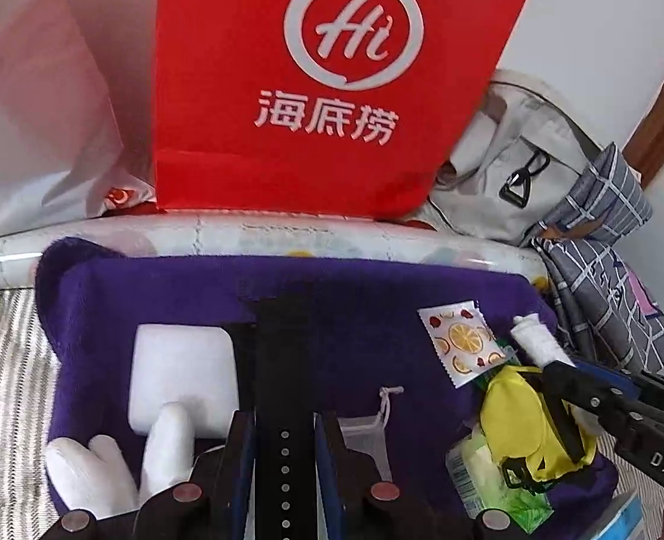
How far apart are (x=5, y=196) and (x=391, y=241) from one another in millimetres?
249

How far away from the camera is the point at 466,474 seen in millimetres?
175

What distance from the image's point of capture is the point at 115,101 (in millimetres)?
213

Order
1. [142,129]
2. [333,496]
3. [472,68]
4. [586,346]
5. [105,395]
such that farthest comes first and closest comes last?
[586,346] > [142,129] > [472,68] > [105,395] > [333,496]

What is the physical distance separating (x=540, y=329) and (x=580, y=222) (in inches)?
7.95

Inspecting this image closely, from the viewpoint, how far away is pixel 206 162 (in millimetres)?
236

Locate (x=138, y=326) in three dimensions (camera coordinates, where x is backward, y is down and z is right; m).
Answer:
(-0.157, 0.025, -0.093)

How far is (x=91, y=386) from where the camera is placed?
13.0 cm

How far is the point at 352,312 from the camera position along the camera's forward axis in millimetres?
233

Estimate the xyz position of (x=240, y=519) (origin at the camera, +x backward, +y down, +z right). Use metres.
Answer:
(-0.069, 0.058, -0.020)

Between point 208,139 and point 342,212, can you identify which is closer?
point 208,139

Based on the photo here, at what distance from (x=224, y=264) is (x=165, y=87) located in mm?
118

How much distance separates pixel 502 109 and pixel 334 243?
0.666 feet

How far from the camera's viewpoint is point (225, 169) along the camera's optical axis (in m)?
0.243

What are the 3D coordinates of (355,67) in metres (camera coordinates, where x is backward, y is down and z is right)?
(-0.207, -0.128, 0.018)

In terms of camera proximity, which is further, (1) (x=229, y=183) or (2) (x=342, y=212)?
(2) (x=342, y=212)

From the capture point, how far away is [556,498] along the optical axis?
7.20 inches

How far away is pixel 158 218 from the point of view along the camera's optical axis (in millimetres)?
203

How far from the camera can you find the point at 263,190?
0.864ft

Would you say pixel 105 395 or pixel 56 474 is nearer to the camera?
pixel 56 474

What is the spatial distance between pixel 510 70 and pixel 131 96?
310 millimetres

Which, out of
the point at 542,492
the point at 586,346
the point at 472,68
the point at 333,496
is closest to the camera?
the point at 333,496

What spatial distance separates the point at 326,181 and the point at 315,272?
88mm
